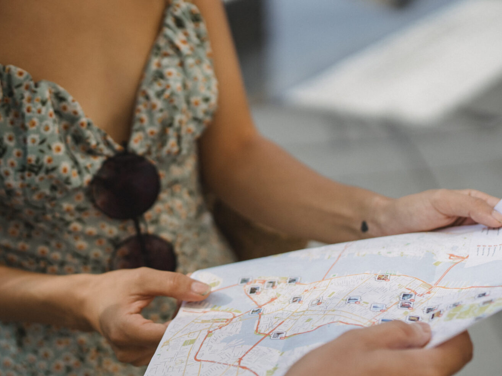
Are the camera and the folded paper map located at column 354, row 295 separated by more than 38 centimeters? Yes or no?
yes

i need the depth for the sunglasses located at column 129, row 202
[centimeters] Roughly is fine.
about 80 centimeters

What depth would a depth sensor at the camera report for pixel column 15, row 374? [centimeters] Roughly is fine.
about 85 centimeters

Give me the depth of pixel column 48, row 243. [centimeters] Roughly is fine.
about 83 centimeters

